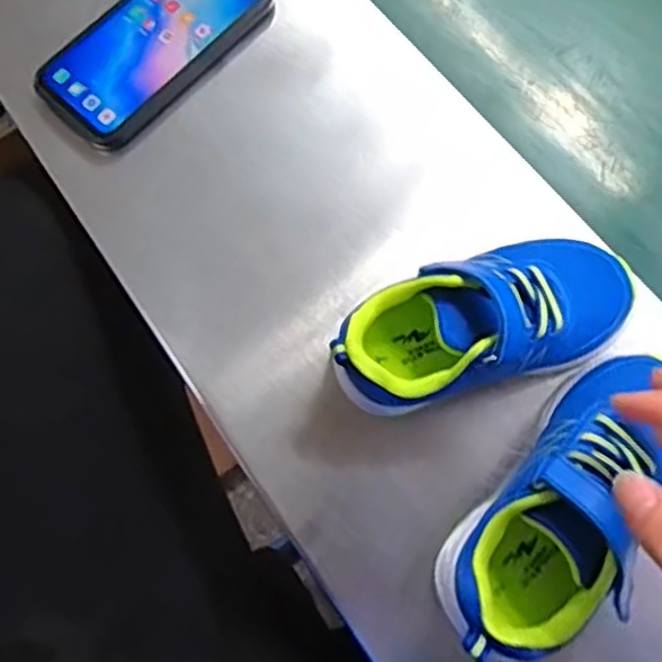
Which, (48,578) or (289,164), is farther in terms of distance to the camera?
(48,578)

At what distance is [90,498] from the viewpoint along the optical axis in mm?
508

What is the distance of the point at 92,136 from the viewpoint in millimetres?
454

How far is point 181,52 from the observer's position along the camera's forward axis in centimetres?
45.2

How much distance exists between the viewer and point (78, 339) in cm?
50.1

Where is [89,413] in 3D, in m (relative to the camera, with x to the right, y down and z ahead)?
(-0.158, 0.047, 0.508)

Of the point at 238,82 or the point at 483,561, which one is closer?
the point at 483,561

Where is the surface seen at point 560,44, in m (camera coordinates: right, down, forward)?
(0.163, -0.204, 0.475)

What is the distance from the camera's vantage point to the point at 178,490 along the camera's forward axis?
1.709 feet

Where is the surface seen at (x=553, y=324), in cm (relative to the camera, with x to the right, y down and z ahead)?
(11.2, -0.7, 36.8)

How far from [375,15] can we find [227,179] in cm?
15.8

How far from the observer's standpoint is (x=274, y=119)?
17.70 inches

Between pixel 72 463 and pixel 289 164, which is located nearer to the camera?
pixel 289 164

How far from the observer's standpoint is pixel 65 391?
0.502 metres

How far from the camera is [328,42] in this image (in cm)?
46.0

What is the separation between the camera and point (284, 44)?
46.0 centimetres

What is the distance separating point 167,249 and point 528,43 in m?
0.286

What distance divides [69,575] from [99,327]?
5.97 inches

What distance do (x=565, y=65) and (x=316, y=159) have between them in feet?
0.620

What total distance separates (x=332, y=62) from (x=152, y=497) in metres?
0.311

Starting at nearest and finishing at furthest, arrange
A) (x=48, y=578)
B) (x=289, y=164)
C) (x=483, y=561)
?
(x=483, y=561)
(x=289, y=164)
(x=48, y=578)

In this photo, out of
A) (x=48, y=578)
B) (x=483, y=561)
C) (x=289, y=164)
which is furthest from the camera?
(x=48, y=578)

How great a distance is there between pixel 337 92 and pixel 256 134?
0.061 metres
